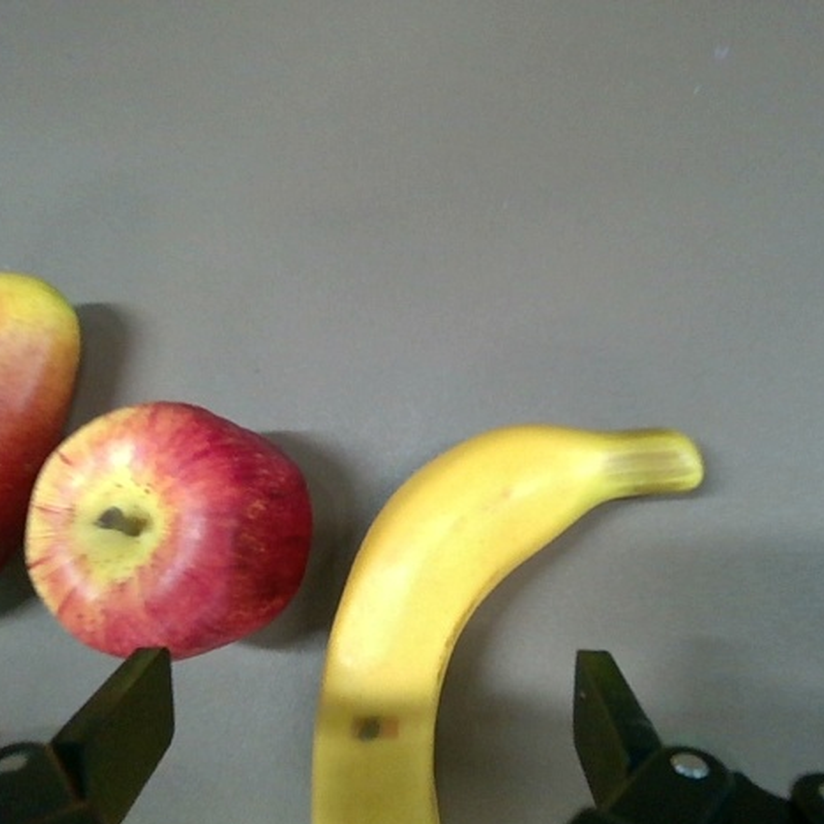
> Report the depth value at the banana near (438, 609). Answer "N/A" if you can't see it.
approx. 175 mm
